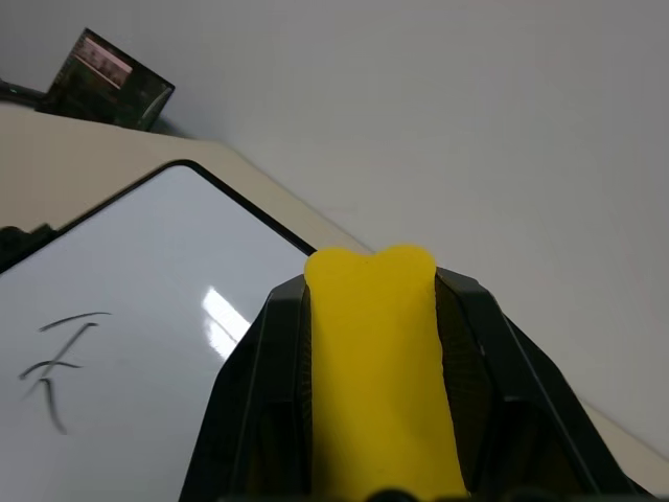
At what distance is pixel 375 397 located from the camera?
0.084 meters

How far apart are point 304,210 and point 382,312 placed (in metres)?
0.580

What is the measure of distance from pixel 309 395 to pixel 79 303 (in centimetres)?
12.7

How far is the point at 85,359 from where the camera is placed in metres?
0.147

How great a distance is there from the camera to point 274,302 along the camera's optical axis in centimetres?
8.2

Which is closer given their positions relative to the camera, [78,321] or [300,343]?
[300,343]

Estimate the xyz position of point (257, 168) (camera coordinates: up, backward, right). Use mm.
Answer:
(142, -719, -125)

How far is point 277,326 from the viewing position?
0.074 m

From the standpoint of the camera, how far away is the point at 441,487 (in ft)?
0.245

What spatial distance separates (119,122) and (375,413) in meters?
0.788

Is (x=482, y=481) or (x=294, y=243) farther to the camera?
(x=294, y=243)

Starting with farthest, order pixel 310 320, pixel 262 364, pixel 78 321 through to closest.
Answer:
pixel 78 321 > pixel 310 320 > pixel 262 364

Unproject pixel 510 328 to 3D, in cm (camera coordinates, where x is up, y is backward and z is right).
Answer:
(-1.4, -7.2, 3.2)

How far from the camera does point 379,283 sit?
0.095m

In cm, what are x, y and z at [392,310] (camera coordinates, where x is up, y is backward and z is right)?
(-1.3, -9.2, 1.4)

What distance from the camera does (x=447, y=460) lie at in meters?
0.077

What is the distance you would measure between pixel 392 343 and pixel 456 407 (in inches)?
0.71

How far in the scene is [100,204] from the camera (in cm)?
18.4

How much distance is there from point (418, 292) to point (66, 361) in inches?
5.09

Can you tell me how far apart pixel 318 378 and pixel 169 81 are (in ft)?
2.627

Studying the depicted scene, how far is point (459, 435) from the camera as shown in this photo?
7.6 cm

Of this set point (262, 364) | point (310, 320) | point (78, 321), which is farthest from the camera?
point (78, 321)

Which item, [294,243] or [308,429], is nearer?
[308,429]
